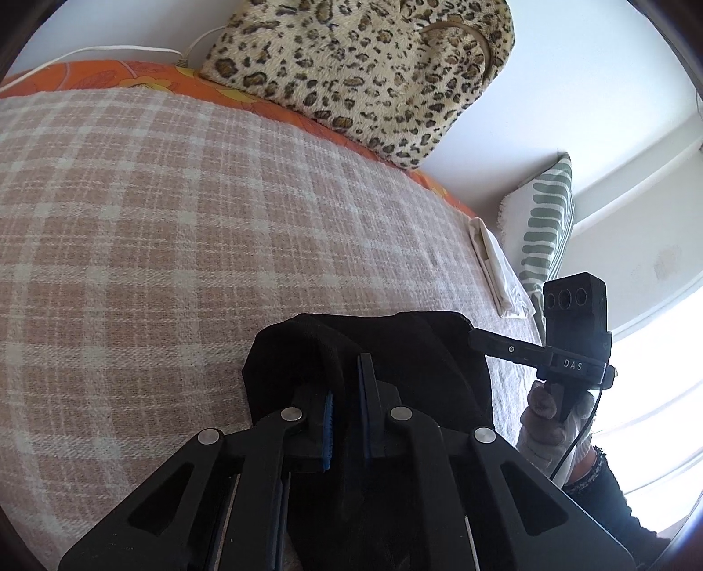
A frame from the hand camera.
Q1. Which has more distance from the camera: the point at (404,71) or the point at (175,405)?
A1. Between the point at (175,405) and the point at (404,71), the greater distance from the camera belongs to the point at (404,71).

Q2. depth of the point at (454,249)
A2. The camera depth at the point at (454,249) is 0.361 m.

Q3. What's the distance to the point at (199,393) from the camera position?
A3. The estimated depth of the point at (199,393) from the camera is 0.096 m.

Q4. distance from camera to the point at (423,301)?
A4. The photo places the point at (423,301) at a depth of 0.243 m.

